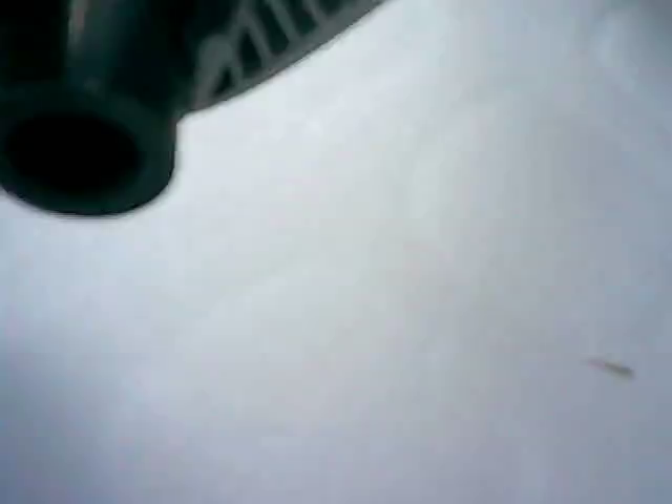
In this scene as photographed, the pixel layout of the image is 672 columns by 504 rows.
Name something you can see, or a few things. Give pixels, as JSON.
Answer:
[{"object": "dark sleeve", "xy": [79, 159]}]

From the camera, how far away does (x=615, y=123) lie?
0.535 feet

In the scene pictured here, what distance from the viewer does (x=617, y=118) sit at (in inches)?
6.38
